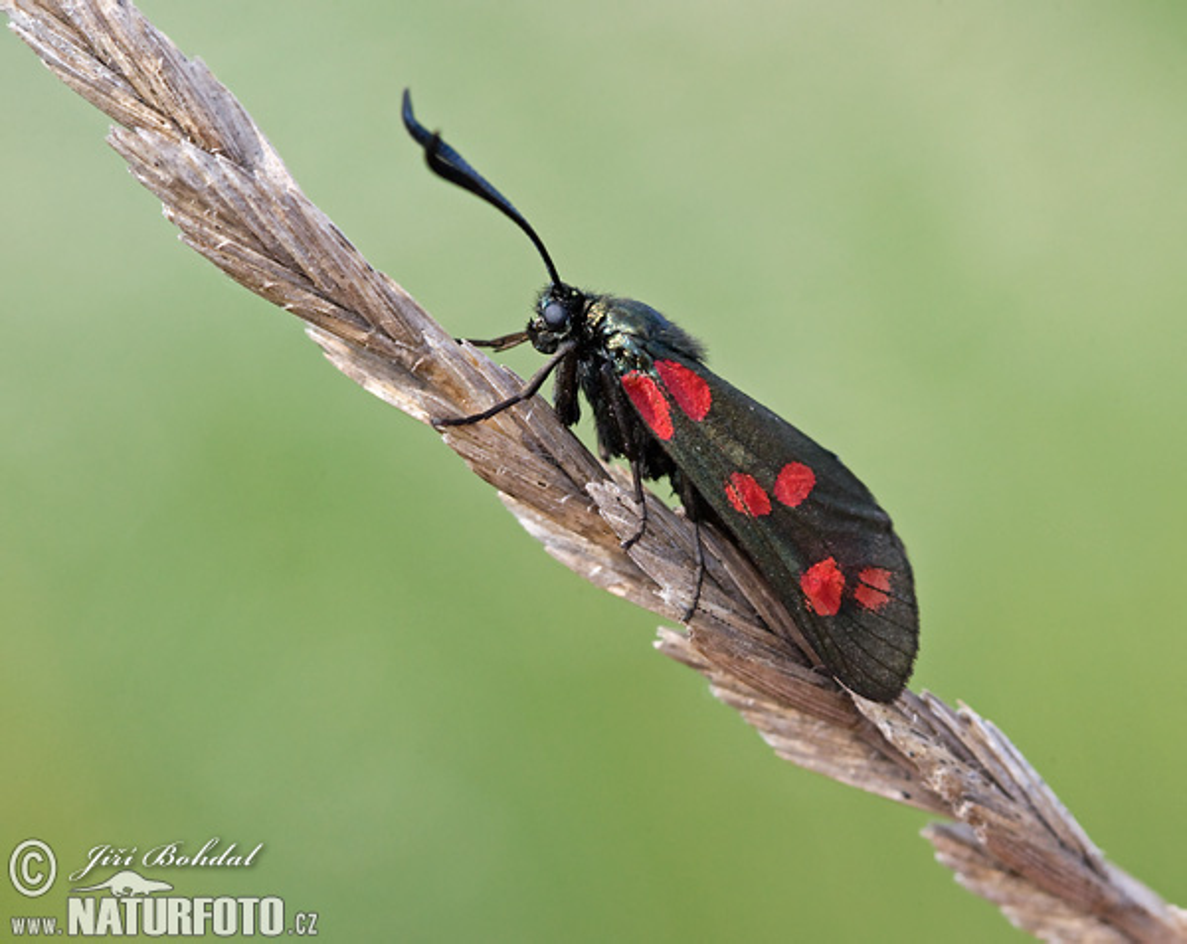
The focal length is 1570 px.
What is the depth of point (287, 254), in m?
0.039
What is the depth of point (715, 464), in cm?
4.5
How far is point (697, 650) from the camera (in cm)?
3.8
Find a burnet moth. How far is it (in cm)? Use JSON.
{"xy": [719, 460], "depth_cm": 4.5}
